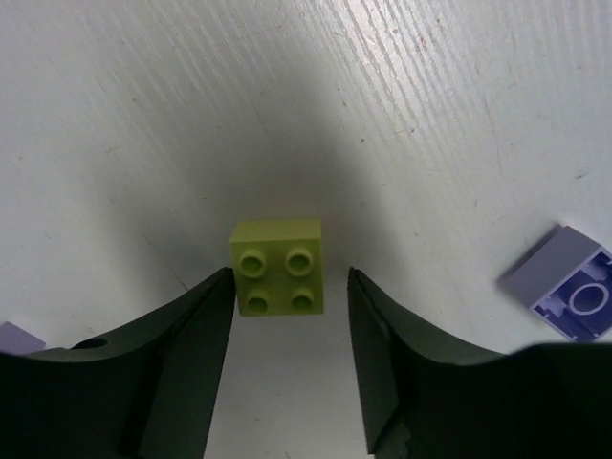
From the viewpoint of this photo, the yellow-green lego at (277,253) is 5.1 in away.
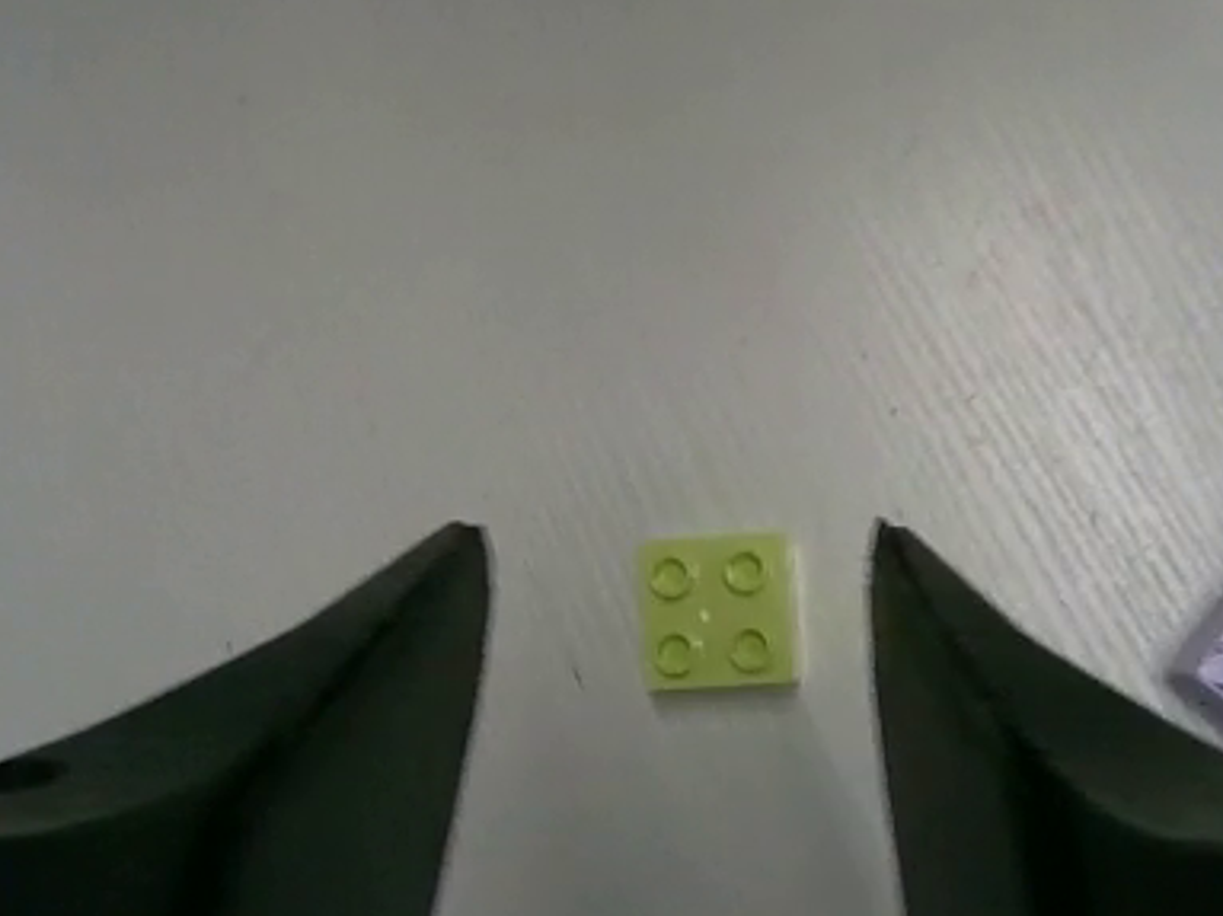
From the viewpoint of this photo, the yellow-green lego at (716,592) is 10.5 in away.
